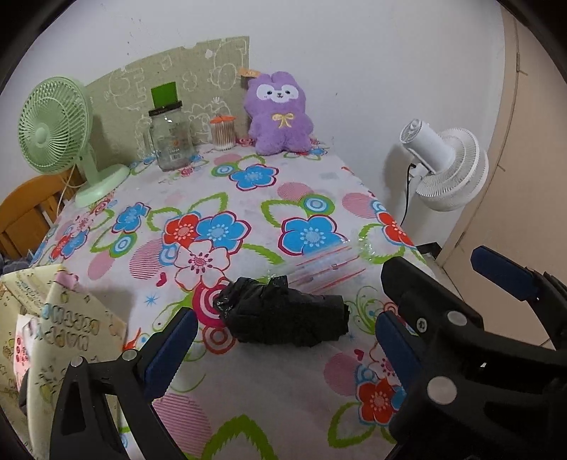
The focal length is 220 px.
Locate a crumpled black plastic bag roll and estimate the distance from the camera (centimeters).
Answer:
(283, 311), 14.4 centimeters

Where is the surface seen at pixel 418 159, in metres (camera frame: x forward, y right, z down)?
(0.497, 0.375, -0.250)

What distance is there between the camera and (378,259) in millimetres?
226

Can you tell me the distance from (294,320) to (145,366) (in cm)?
10.3

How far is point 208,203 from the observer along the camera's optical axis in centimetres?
30.2

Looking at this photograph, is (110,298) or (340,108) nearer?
(110,298)

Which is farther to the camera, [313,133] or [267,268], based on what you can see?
[313,133]

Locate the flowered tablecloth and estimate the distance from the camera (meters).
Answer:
[248, 212], 0.283 meters

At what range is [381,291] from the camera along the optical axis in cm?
19.8

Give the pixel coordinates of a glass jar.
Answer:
(171, 137)

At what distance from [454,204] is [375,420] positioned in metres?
0.578

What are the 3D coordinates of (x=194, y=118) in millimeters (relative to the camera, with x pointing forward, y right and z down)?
(447, -233, -329)

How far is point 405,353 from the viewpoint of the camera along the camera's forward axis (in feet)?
0.237

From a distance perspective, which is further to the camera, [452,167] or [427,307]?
[452,167]

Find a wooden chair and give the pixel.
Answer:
(28, 212)

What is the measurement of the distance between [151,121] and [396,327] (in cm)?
48.7

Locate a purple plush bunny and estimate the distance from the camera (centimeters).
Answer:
(277, 113), 38.0 centimeters

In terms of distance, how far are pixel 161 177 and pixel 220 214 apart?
216 millimetres

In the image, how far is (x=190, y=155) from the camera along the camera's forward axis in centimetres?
40.5

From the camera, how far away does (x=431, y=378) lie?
3.4 centimetres

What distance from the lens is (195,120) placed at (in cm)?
45.4

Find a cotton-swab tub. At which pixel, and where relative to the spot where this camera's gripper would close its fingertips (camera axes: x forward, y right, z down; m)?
(222,133), offset (0.295, -0.141, -0.290)

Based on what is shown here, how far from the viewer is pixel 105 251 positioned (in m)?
0.237
